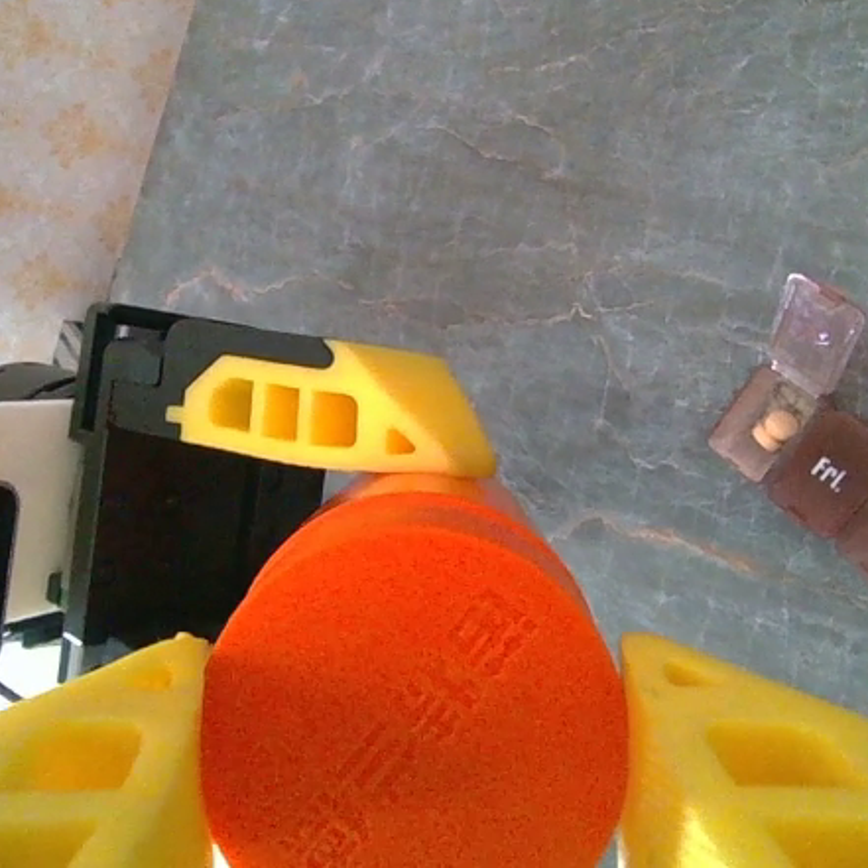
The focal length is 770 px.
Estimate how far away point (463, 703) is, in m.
0.078
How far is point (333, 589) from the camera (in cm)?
7.9
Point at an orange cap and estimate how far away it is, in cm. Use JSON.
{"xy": [414, 705], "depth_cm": 7.8}
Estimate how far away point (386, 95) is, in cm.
44.7
